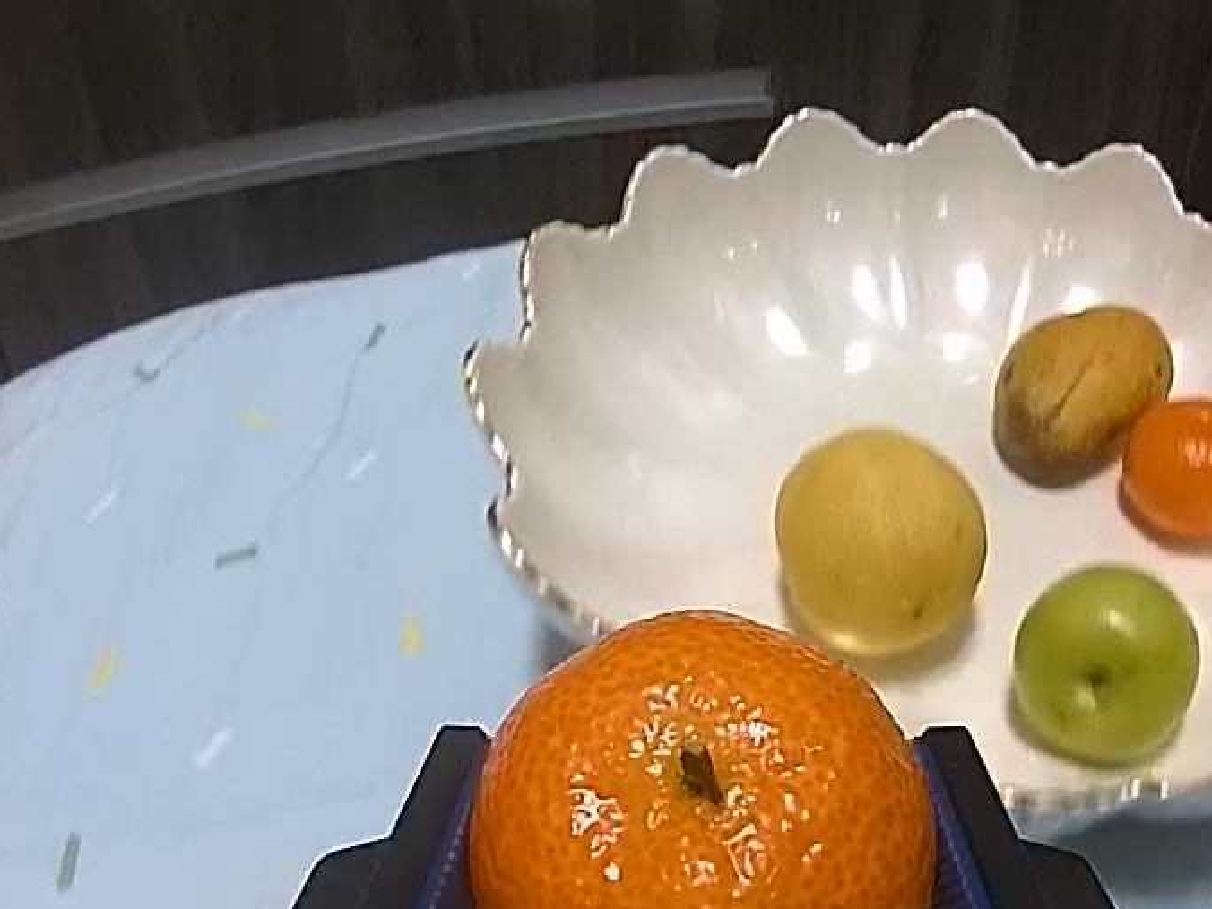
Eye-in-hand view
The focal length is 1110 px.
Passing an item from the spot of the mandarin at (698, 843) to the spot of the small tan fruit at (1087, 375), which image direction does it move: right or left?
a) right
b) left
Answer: a
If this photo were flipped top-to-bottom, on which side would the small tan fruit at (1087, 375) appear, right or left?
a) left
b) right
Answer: b
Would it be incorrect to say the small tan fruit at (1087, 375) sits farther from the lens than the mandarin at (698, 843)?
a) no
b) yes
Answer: a
